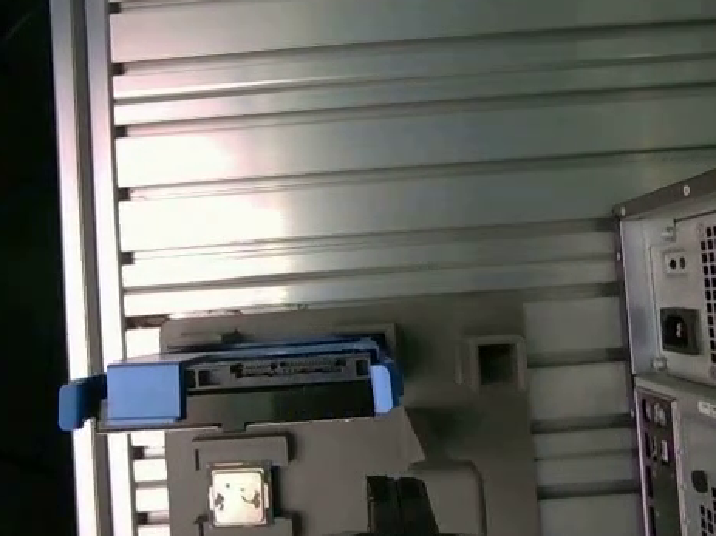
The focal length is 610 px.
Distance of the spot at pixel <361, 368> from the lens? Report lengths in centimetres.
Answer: 21.7cm
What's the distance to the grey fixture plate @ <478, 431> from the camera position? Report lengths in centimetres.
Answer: 36.2cm
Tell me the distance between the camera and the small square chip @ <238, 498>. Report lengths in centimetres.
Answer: 34.6cm
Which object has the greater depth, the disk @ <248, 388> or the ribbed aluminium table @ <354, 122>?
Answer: the ribbed aluminium table
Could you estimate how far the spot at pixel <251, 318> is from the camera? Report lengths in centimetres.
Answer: 36.7cm
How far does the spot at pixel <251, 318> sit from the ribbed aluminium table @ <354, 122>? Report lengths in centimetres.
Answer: 13.5cm
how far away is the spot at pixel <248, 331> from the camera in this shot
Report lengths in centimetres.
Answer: 36.6cm
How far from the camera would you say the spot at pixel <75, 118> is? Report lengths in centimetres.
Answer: 37.6cm
